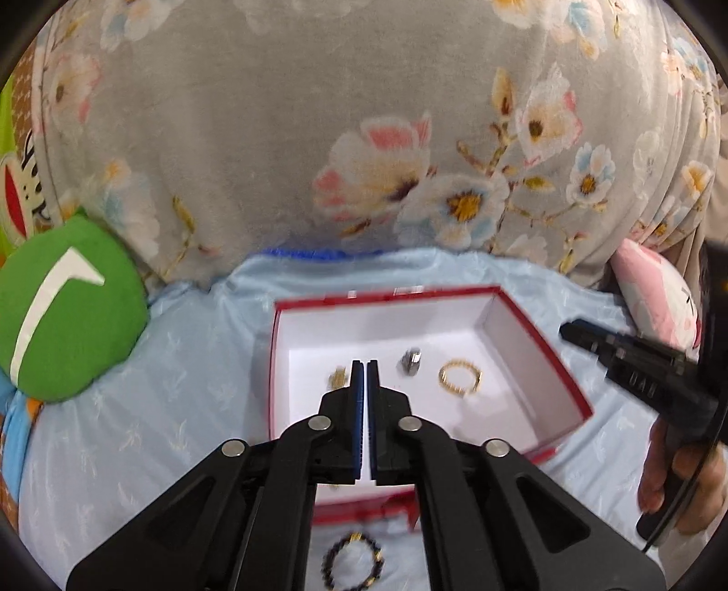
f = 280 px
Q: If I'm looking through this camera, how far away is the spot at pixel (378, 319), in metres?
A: roughly 0.382 metres
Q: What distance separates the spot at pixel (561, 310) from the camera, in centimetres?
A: roughly 46.5 centimetres
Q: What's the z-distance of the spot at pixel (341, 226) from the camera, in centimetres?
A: roughly 45.6 centimetres
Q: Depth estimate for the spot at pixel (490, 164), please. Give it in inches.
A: roughly 15.4 inches
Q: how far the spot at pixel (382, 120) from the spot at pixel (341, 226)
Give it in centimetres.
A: roughly 18.9 centimetres
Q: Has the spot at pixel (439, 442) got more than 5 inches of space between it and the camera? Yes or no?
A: no
